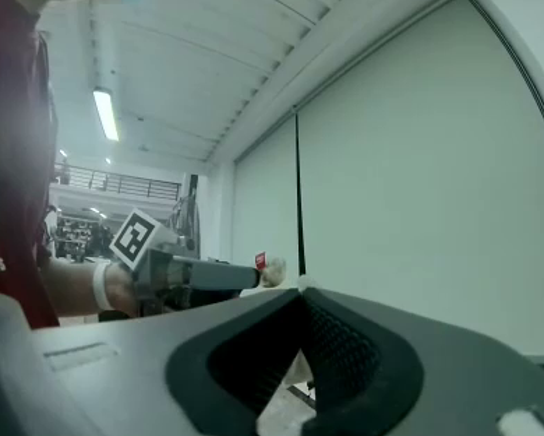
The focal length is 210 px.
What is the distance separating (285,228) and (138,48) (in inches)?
90.47

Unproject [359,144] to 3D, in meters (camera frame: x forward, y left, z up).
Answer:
(1.306, -0.596, 0.498)

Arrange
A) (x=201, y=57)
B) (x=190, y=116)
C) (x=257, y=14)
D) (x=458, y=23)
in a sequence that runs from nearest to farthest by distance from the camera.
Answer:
(x=458, y=23), (x=257, y=14), (x=201, y=57), (x=190, y=116)

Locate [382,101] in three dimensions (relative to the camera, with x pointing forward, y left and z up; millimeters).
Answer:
(1118, -714, 751)

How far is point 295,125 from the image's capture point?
2043 mm

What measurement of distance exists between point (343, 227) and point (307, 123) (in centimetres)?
108.0

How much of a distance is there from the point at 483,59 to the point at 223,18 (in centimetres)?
185.9

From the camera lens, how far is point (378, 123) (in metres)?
1.157

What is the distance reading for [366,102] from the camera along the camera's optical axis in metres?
1.246

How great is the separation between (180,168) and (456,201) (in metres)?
4.420

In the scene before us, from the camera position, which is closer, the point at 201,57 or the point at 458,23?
the point at 458,23

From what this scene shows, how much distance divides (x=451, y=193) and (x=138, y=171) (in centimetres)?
752.9

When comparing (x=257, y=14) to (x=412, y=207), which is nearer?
(x=412, y=207)

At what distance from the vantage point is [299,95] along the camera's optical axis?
6.133ft

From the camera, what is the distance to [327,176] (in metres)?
1.587

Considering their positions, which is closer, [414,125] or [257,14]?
[414,125]

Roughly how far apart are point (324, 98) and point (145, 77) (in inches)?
78.70

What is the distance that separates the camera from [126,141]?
3.226 meters

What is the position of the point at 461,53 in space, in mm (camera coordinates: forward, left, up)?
(633, -983, 843)

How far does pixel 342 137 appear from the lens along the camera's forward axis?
144.8 cm

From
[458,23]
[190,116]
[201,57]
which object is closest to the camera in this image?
[458,23]

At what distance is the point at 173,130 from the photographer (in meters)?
3.120

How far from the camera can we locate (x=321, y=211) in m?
1.626
